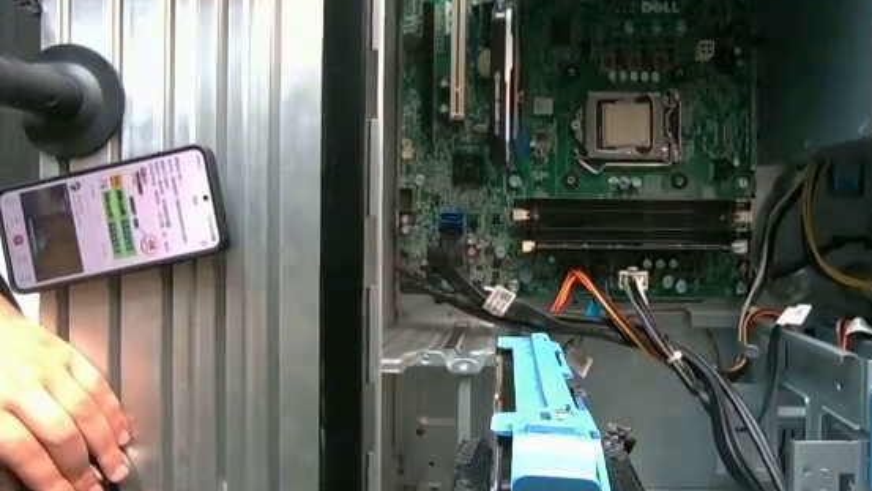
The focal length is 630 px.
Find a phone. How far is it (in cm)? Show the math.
Location: (112, 217)
Edge pixels: (99, 165), (123, 270)
Size in the image = √((123 - 99)² + (270 - 165)²) = 108 px
Physical size ≈ 7.7 cm
Depth = focal length · physical size / size in the image = 630 · 7.7 / 108 = 44.9 cm
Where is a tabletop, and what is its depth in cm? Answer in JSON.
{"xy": [268, 341], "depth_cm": 45.2}
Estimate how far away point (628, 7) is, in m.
0.431
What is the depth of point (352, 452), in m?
0.277
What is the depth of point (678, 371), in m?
0.372
